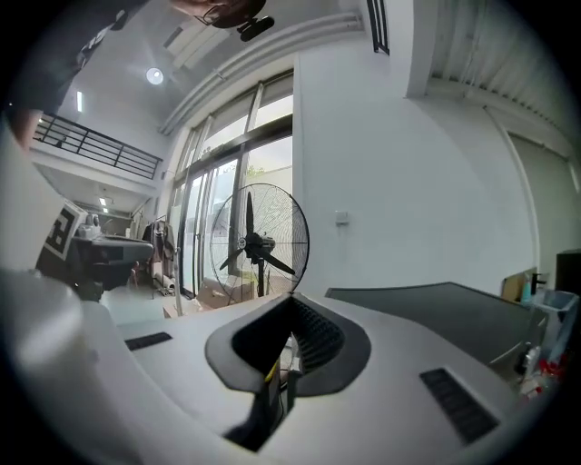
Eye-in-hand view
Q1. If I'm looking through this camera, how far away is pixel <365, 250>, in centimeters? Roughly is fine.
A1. 86 cm

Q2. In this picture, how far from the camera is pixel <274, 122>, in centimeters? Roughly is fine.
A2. 171 cm

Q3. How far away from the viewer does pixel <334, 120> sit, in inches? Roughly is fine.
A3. 42 in

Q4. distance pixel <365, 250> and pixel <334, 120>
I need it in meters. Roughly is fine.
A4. 1.17 m

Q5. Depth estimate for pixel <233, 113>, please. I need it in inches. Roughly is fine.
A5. 97 in

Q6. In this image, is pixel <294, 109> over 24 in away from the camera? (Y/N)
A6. Y

